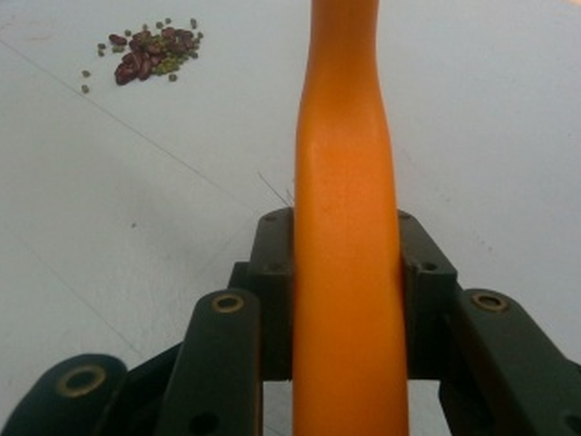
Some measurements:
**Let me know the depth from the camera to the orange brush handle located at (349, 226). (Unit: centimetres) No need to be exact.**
8 cm

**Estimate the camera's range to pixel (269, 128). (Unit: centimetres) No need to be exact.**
26 cm

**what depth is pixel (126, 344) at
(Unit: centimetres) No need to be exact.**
19 cm

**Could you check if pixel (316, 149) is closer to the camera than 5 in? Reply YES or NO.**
YES

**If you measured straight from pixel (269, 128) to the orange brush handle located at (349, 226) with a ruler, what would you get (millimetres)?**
184 mm

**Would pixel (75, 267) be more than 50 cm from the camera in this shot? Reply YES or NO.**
NO

